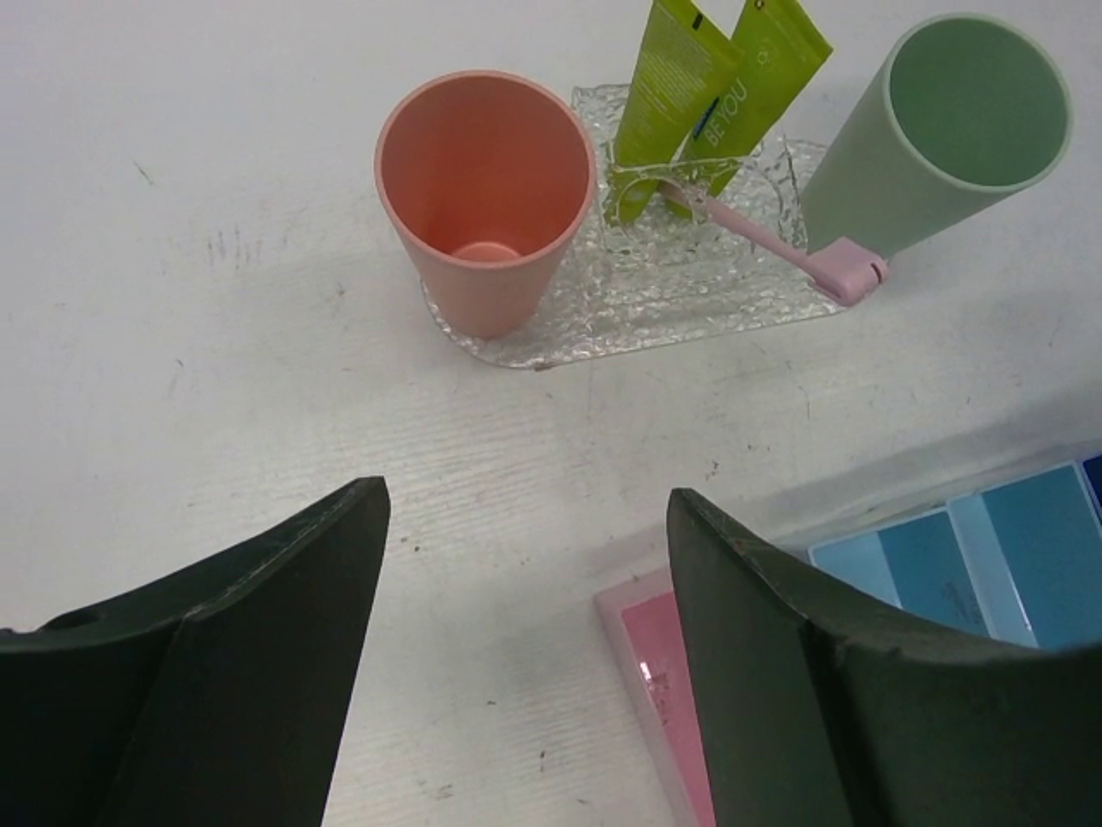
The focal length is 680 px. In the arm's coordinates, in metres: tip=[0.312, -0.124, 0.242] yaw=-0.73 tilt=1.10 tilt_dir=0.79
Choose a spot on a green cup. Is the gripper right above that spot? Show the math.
Green cup: pixel (958, 124)
Where the gripper would land: (498, 540)
Offset right in the picture ≈ 0.225 m
Offset up in the picture ≈ 0.208 m
Picture right, in the arm's axes = (cos(yaw), sin(yaw)) = (cos(-0.73), sin(-0.73)) = (0.745, -0.667)
Picture up, in the arm's axes = (-sin(yaw), cos(yaw)) = (0.667, 0.745)
Move = offset right × picture right + offset up × picture up = 0.225 × (0.745, -0.667) + 0.208 × (0.667, 0.745) = (0.306, 0.005) m
New position = tip + move = (0.312, -0.124) + (0.306, 0.005) = (0.618, -0.119) m
Distance to move = √(0.306² + 0.005²) = 0.306 m
Lined up (within 0.02 m)? 0.306 ≥ 0.02, so no
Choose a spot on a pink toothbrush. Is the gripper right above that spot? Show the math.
Pink toothbrush: pixel (844, 267)
Where the gripper would land: (498, 540)
Offset right in the picture ≈ 0.133 m
Offset up in the picture ≈ 0.106 m
Picture right, in the arm's axes = (cos(yaw), sin(yaw)) = (cos(-0.73), sin(-0.73)) = (0.745, -0.667)
Picture up, in the arm's axes = (-sin(yaw), cos(yaw)) = (0.667, 0.745)
Move = offset right × picture right + offset up × picture up = 0.133 × (0.745, -0.667) + 0.106 × (0.667, 0.745) = (0.170, -0.010) m
New position = tip + move = (0.312, -0.124) + (0.170, -0.010) = (0.482, -0.134) m
Distance to move = √(0.170² + (-0.010)²) = 0.170 m
Lined up (within 0.02 m)? 0.170 ≥ 0.02, so no
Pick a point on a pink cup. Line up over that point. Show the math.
Pink cup: pixel (484, 159)
Where the gripper would land: (498, 540)
Offset right in the picture ≈ -0.015 m
Offset up in the picture ≈ 0.176 m
Picture right, in the arm's axes = (cos(yaw), sin(yaw)) = (cos(-0.73), sin(-0.73)) = (0.745, -0.667)
Picture up, in the arm's axes = (-sin(yaw), cos(yaw)) = (0.667, 0.745)
Move = offset right × picture right + offset up × picture up = -0.015 × (0.745, -0.667) + 0.176 × (0.667, 0.745) = (0.106, 0.141) m
New position = tip + move = (0.312, -0.124) + (0.106, 0.141) = (0.418, 0.017) m
Distance to move = √(0.106² + 0.141²) = 0.176 m
Lined up to begin with (within 0.02 m)? 0.176 ≥ 0.02, so no
